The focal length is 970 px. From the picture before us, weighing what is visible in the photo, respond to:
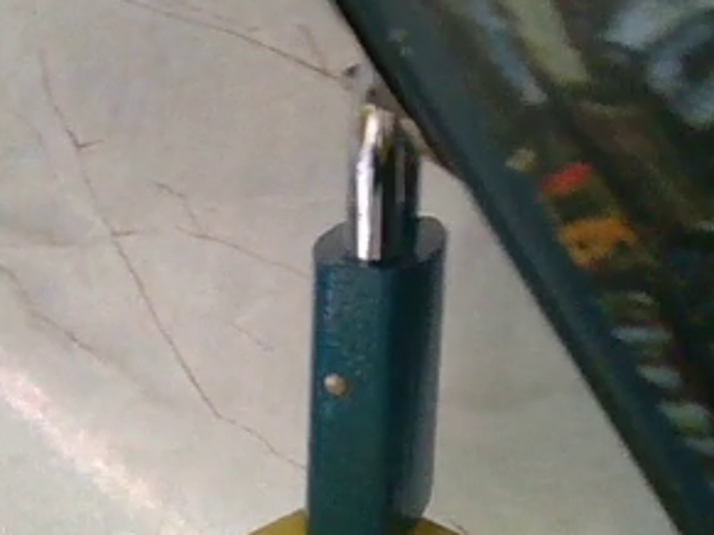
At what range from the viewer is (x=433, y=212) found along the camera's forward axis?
0.131m

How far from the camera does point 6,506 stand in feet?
0.484

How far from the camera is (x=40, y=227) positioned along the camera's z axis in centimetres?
14.6

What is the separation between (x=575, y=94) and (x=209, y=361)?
0.094 m

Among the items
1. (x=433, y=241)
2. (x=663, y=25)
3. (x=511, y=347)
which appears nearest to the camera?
(x=663, y=25)

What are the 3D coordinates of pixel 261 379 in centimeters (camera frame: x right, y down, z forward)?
(-1.4, 1.6, 13.7)

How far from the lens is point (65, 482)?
0.476 feet

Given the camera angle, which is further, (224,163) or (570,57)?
(224,163)

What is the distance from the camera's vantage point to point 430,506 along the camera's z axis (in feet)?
0.432

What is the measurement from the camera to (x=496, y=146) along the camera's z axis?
5.5cm

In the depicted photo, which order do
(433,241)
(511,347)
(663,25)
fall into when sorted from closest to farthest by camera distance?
(663,25), (433,241), (511,347)

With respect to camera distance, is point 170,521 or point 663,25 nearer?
point 663,25

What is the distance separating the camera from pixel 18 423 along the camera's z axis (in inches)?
5.78

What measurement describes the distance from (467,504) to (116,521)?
0.052 metres

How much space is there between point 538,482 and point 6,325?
0.082 meters

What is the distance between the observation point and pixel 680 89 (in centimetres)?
5.3

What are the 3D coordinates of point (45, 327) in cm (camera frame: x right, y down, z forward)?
(-4.7, 0.9, 14.6)

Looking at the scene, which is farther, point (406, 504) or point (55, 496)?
point (55, 496)

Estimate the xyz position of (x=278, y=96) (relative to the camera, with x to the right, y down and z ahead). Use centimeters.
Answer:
(-1.1, -2.4, 13.6)

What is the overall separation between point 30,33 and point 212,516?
0.078 m

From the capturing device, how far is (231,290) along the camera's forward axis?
138mm

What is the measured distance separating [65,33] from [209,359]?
0.179 feet
